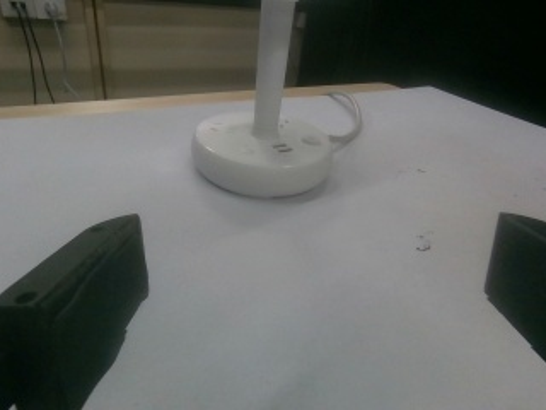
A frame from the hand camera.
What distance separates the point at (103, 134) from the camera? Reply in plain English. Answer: Roughly 34.5 cm from the viewpoint.
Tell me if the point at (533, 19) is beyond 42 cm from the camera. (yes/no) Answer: Yes
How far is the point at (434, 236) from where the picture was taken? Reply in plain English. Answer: Around 26.6 cm.
